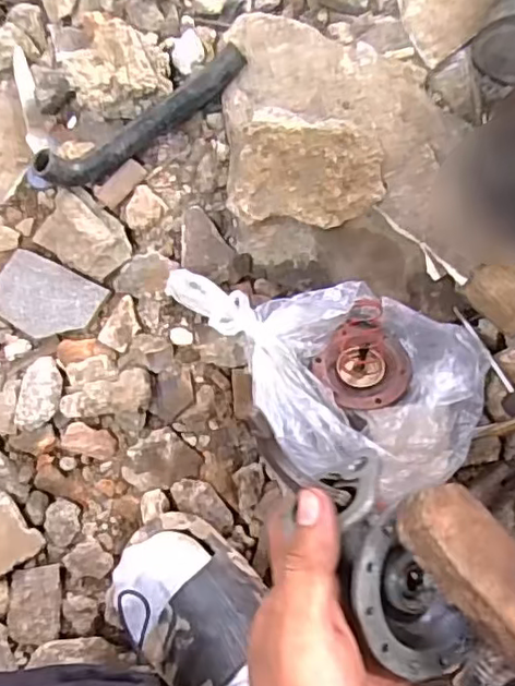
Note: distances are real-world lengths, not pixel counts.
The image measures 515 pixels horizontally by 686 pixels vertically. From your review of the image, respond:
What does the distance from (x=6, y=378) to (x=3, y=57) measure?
31.8 centimetres

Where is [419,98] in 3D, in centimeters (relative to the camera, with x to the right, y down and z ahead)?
(13.8, -20.9, 57.9)

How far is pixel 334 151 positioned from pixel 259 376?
192 millimetres

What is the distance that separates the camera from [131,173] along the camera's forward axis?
60.1 cm

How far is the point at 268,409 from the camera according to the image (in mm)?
529

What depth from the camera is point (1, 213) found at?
24.54 inches

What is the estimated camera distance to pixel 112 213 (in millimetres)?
597

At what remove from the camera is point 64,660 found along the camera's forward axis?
0.518m

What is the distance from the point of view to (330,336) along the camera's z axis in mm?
531

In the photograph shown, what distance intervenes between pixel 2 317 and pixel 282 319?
0.859 feet

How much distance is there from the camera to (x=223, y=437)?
572mm

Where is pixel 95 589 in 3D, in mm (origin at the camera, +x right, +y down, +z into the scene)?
(-139, 212, 554)

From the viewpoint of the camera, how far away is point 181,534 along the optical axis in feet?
1.642

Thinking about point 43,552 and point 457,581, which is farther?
point 43,552

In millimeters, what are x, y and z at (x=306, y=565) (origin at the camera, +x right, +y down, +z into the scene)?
(19, 88, 258)

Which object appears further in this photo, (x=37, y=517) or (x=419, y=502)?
(x=37, y=517)

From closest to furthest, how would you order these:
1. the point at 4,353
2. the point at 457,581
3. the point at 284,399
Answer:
1. the point at 457,581
2. the point at 284,399
3. the point at 4,353

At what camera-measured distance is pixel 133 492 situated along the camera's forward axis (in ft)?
1.854

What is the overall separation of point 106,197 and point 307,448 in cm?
28.9

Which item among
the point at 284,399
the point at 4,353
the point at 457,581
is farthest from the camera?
the point at 4,353

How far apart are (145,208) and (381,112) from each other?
221 mm

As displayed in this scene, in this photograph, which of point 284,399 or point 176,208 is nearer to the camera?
point 284,399

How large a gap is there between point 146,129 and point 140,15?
0.423 feet
